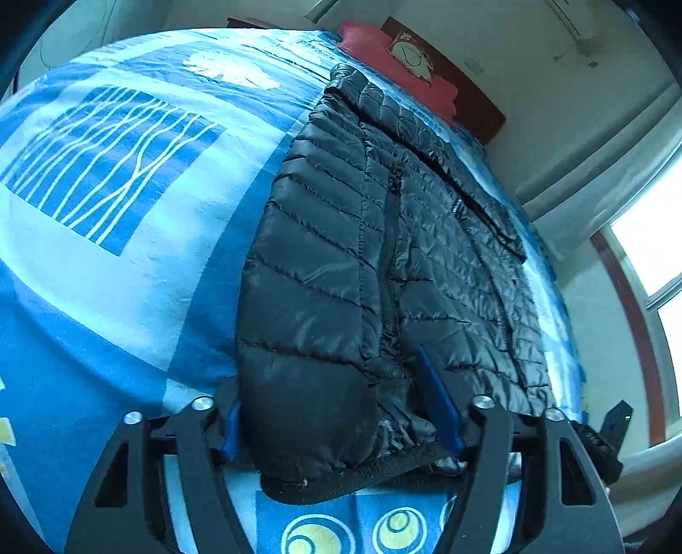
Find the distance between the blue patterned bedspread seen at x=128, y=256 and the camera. 94 millimetres.
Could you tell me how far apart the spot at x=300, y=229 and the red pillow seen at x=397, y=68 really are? 1470 millimetres.
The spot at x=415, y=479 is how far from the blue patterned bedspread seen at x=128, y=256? 200 millimetres.
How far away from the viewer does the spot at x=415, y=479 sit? 122 millimetres.
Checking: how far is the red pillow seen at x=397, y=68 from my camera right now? 1028 millimetres.
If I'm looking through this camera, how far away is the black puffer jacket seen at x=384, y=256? 192 millimetres.
